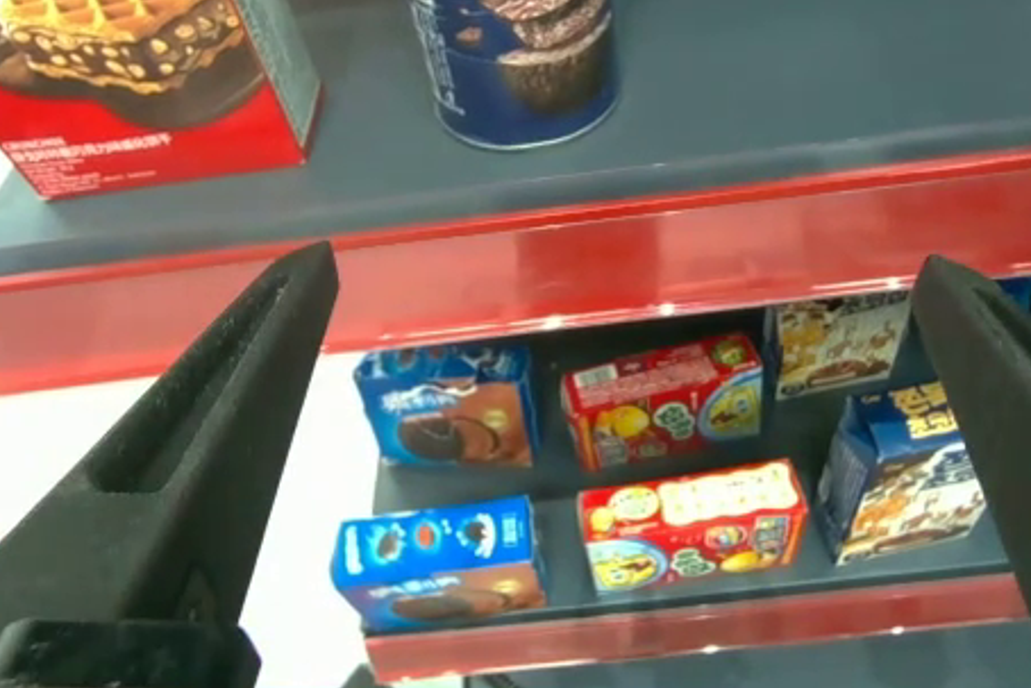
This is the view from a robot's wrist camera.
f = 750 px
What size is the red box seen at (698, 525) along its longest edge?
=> about 13.0 centimetres
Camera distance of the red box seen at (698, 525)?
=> about 43.5 centimetres
